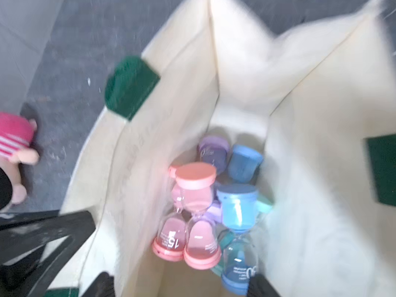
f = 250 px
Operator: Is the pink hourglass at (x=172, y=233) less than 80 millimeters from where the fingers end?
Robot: No.
